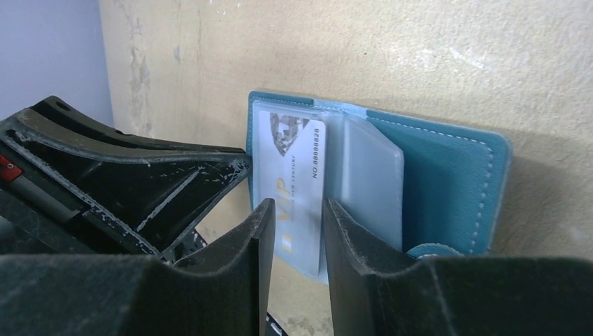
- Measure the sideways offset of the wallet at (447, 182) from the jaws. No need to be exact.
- 5 centimeters right
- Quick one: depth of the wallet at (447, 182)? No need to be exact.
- 11 centimeters
